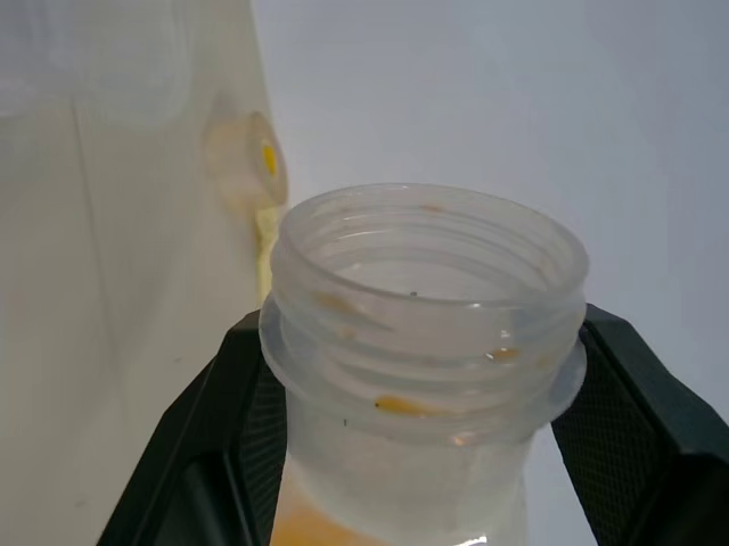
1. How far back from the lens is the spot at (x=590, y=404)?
7.1 centimetres.
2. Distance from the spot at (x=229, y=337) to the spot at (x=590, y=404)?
6.0 centimetres.
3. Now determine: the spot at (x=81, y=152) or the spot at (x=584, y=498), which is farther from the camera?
The spot at (x=81, y=152).
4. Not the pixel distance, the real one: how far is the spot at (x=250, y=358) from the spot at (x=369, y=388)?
1.9 centimetres.
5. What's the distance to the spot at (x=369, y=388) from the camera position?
6.4 centimetres.
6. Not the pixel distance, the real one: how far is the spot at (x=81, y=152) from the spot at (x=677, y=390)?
31.9 centimetres.
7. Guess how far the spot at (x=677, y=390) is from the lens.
6.4 centimetres.
